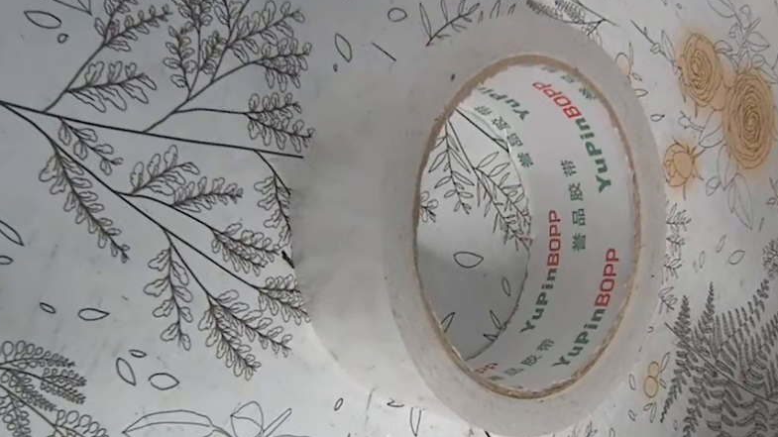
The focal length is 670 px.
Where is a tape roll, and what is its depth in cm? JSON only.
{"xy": [363, 244], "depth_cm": 14.8}
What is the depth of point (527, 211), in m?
0.225
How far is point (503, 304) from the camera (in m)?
0.221
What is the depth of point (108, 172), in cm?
15.1
